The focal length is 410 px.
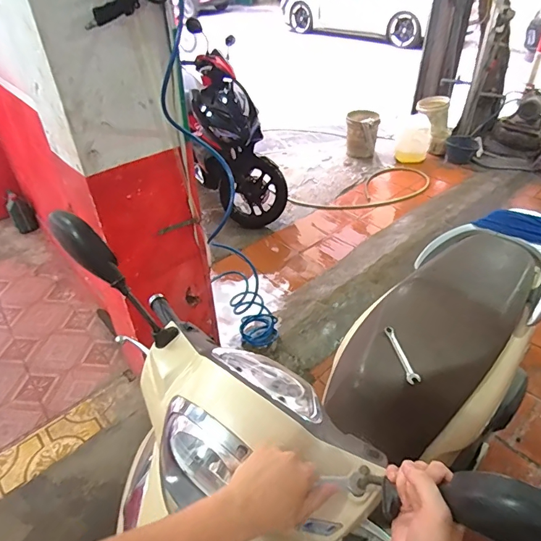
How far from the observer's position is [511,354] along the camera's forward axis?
1.073 metres

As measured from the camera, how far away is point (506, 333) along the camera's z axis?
1.035 m

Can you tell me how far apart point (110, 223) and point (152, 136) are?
0.298 m

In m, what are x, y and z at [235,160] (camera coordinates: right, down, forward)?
(-0.231, -0.729, 2.738)

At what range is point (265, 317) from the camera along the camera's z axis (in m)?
2.029

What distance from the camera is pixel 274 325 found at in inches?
79.28

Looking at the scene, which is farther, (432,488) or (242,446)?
(242,446)

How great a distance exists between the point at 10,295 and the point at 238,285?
1.270m

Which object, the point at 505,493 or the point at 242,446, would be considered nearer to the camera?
the point at 505,493

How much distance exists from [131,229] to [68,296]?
123.4 centimetres

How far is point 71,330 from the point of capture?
216.5 centimetres

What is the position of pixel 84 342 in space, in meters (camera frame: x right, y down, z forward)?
(-0.919, 0.354, 2.096)

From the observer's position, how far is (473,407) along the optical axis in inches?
39.91

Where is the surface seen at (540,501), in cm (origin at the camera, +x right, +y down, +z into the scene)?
(22.7, 19.4, 34.8)

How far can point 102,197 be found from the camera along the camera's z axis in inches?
47.73

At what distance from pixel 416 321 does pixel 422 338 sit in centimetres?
5.8

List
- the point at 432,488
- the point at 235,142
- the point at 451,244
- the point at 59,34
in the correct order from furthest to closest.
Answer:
the point at 235,142
the point at 451,244
the point at 59,34
the point at 432,488

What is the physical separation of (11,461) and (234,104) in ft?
7.185

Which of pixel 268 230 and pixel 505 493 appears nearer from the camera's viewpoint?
pixel 505 493

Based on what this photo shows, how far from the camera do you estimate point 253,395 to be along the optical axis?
2.016 feet

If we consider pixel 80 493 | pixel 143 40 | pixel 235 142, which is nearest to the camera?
pixel 143 40

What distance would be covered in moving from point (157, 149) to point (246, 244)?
1.656m

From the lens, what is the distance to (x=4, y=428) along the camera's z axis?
5.627ft
